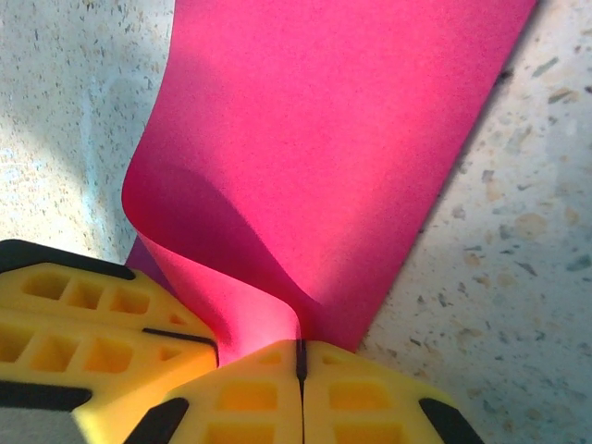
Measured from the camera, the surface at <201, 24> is 10 cm away.
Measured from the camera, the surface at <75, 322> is 10 cm away.
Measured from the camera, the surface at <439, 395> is 6 cm away.
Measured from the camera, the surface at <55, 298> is 11 cm away.
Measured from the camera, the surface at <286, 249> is 9 cm away.
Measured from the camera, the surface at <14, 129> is 23 cm away.
